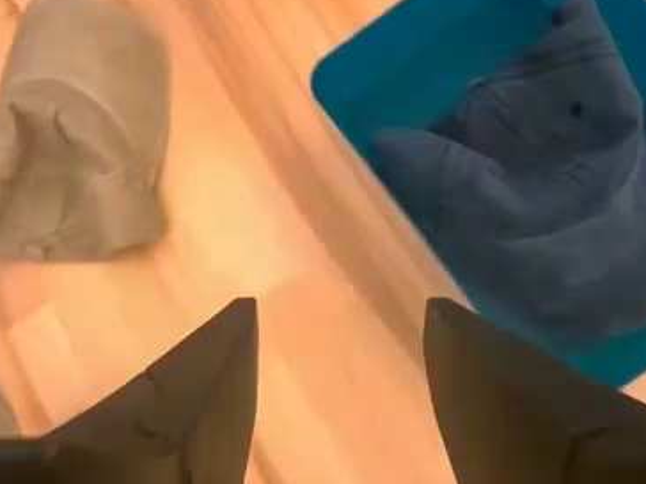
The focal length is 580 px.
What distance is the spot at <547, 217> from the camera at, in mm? About 318 millimeters.
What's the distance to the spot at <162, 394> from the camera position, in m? About 0.067 meters.
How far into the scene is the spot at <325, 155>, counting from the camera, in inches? About 16.4 inches.
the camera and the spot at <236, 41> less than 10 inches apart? No.
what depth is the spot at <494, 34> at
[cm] About 40.5 centimeters.
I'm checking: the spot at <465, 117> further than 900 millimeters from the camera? No.
